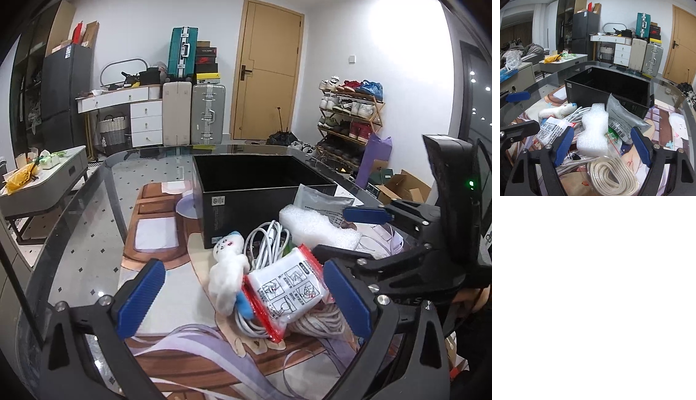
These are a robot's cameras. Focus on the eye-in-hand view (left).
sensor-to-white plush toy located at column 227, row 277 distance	0.14 m
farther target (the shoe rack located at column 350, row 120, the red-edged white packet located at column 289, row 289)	the shoe rack
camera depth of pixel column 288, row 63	2.10 m
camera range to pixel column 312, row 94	2.15 m
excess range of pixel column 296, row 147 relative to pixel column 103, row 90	0.86 m
